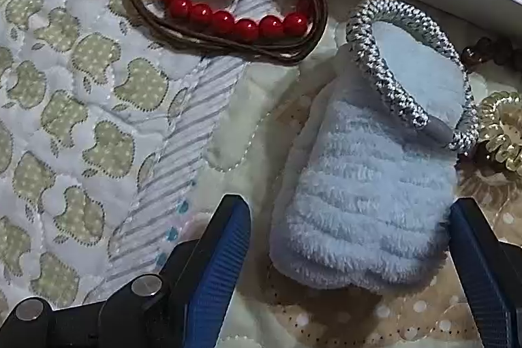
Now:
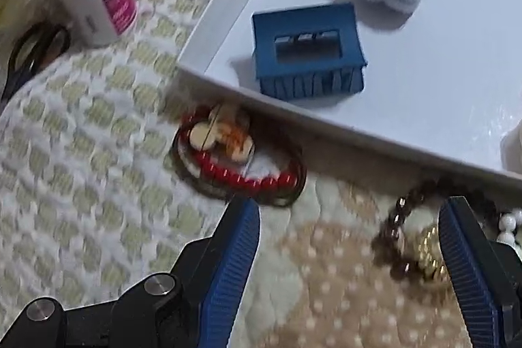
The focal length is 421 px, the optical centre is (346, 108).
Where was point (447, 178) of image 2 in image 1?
[504, 39]
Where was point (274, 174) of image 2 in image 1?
[277, 16]
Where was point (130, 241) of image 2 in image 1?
[55, 122]
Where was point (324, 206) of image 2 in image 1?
hidden
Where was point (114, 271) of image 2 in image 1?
[33, 169]
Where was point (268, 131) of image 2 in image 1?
out of view
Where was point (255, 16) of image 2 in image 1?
out of view
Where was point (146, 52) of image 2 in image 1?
out of view
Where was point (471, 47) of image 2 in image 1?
out of view
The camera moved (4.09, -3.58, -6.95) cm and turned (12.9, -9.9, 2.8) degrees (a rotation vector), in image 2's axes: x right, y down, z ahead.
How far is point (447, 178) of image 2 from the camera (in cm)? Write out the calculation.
Same point in image 1: (504, 39)
Lens distortion: too large to triangulate
Estimated depth ≈ 23.6 cm
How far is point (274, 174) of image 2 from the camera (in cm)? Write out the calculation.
Same point in image 1: (277, 16)
Lens distortion: small
Corrected for the turn = (277, 16) rotated by (-12.9, 9.9, -2.8) degrees = (349, 115)
Parallax in x = 349 - 274 = 75 px
Pixels from centre = 349 - 346 = 3 px
Depth = (focal length · move right - pixels from centre · move ahead) / parallax = (421 · 4.09 - 3 · (-6.95)) / 75 = (1721.89 - (-20.85)) / 75 = 1742.74 / 75 = 23.2 cm
